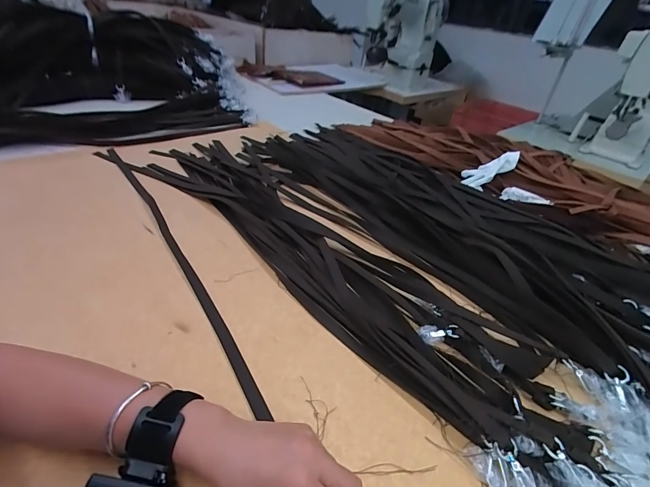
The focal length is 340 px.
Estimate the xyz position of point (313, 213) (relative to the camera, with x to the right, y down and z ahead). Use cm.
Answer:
(-2.3, -5.9, 69.2)

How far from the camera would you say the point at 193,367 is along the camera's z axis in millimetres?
393

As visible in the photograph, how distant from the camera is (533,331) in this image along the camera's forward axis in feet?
1.55

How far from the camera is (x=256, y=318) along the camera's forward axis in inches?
18.08

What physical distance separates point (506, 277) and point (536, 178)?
0.44 m

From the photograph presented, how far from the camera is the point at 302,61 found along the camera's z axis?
1.99m

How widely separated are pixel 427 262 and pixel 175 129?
835 mm

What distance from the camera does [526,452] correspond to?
12.66 inches

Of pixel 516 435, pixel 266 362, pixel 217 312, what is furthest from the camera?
pixel 217 312

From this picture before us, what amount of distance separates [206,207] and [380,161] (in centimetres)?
41.4

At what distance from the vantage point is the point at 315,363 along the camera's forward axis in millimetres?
412

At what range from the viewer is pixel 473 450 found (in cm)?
32.8

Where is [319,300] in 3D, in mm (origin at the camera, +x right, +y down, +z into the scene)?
(-8, 83, 493)

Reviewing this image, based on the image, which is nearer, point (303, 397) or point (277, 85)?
point (303, 397)

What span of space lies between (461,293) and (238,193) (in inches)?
17.89

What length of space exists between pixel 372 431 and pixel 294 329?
0.16 metres

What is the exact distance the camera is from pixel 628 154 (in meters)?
1.14

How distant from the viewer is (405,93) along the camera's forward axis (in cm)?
183.6

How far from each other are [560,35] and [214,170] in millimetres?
1378

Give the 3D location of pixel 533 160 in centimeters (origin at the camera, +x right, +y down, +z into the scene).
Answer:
(54.2, -21.5, 87.5)

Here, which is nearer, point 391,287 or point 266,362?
point 266,362

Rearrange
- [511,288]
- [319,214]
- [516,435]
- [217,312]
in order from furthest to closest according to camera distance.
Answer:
[319,214] → [511,288] → [217,312] → [516,435]

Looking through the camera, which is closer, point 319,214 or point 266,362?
point 266,362
